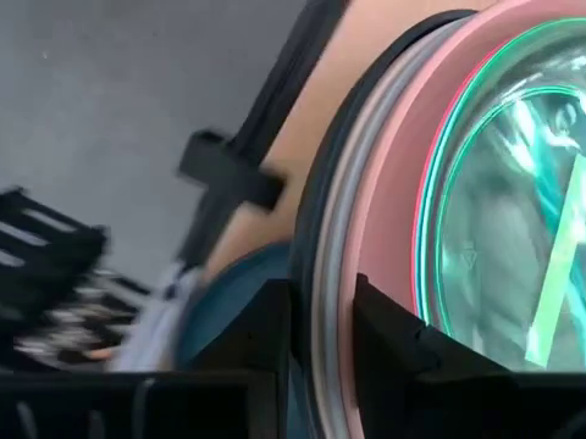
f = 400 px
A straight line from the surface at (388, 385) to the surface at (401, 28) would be 194mm long.
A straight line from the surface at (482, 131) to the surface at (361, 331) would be 97mm long.
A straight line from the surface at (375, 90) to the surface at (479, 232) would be 69mm long.
